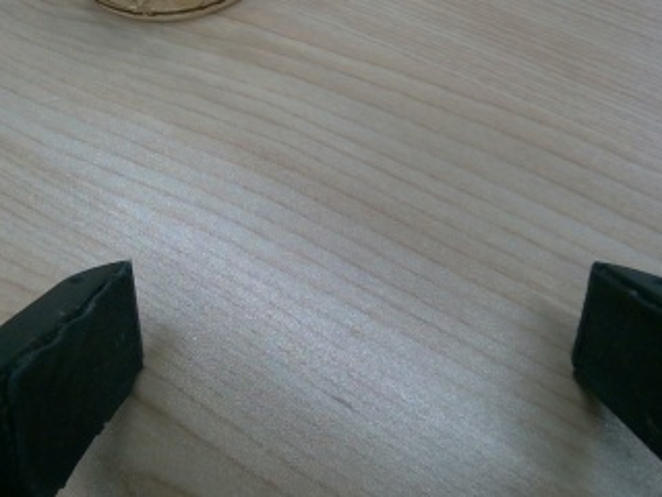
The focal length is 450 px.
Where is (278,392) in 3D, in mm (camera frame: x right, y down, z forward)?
(-11, 29, 90)

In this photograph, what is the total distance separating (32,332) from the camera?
5.9cm

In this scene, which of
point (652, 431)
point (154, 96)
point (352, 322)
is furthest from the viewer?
point (154, 96)

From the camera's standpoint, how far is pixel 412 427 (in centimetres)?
8.8

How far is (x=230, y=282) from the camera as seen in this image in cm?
10.0

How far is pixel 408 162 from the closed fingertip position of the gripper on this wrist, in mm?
34

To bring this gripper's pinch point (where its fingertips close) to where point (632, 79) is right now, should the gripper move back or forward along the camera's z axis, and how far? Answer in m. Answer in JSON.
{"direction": "forward", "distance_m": 0.019}

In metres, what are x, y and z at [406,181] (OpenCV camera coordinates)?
(0.019, -0.017, 0.114)

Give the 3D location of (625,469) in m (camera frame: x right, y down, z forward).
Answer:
(0.056, 0.042, 0.087)

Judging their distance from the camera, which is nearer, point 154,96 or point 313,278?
point 313,278

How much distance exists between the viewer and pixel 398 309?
0.324 ft

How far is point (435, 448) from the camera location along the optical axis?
87mm

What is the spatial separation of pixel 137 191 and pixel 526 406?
0.100 m

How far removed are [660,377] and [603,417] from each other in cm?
2.7

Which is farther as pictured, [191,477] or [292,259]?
[292,259]

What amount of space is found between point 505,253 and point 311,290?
0.046 metres

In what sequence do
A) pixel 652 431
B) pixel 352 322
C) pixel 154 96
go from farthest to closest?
pixel 154 96 → pixel 352 322 → pixel 652 431

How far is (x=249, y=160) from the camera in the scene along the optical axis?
115 millimetres

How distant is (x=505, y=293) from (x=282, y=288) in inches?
1.96

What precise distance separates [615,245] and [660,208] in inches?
0.69

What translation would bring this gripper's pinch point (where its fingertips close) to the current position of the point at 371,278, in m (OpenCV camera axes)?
(0.004, -0.002, -0.011)

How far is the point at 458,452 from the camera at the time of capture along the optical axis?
0.284ft

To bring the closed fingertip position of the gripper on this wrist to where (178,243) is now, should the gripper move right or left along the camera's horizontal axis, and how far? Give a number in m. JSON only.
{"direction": "left", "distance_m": 0.041}

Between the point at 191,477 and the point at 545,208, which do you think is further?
the point at 545,208

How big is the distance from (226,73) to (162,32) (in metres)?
0.028

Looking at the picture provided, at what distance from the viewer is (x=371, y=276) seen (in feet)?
0.335

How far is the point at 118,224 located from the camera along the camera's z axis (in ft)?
0.346
